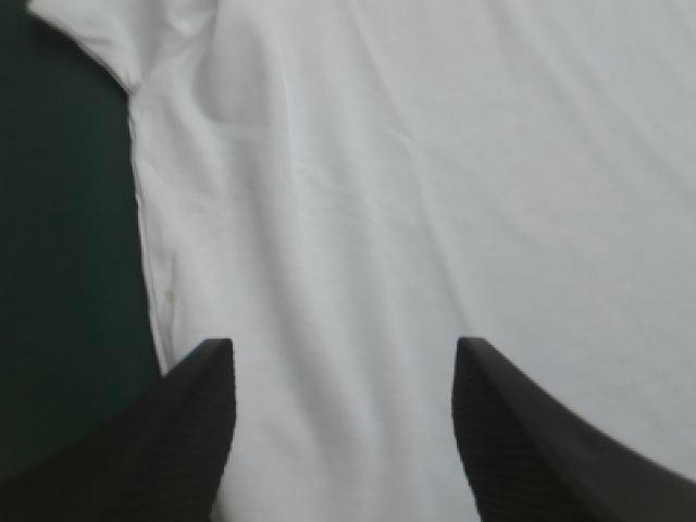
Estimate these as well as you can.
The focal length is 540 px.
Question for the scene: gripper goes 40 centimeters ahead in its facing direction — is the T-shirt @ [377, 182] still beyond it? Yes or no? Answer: no
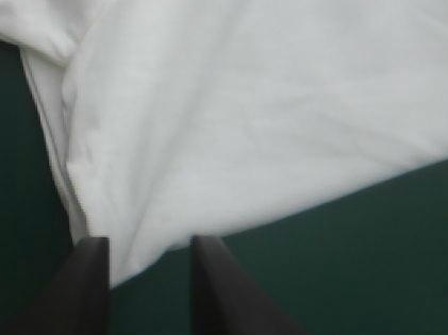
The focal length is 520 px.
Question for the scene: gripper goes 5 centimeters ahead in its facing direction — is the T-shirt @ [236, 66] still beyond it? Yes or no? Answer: yes
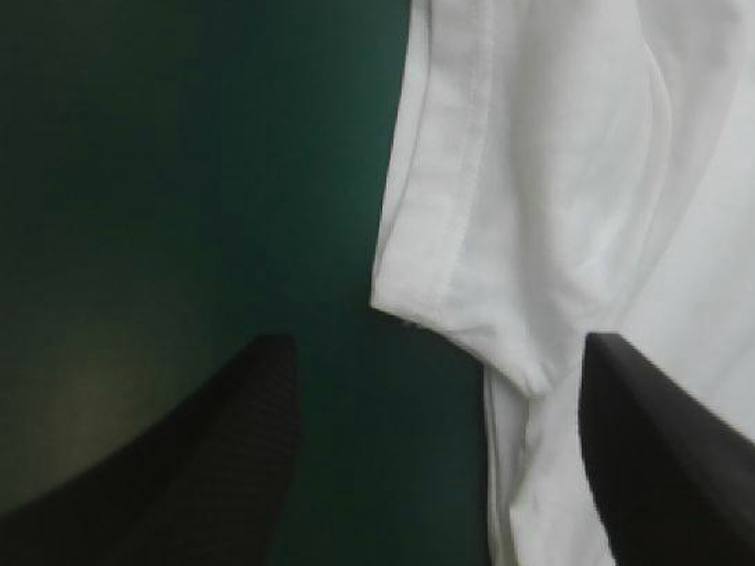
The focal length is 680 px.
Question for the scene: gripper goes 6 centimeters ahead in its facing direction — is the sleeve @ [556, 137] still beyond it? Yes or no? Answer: yes
